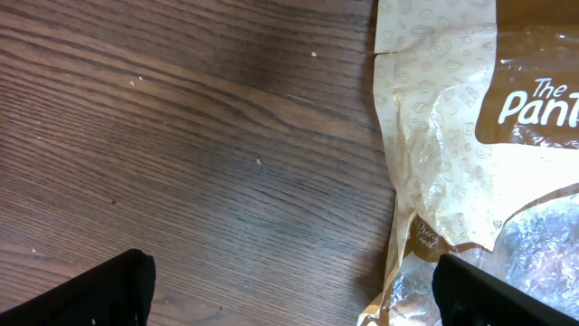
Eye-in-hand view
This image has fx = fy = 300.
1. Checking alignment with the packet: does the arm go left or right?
right
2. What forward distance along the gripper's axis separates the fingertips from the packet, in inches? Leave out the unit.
1.7
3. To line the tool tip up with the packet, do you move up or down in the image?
up
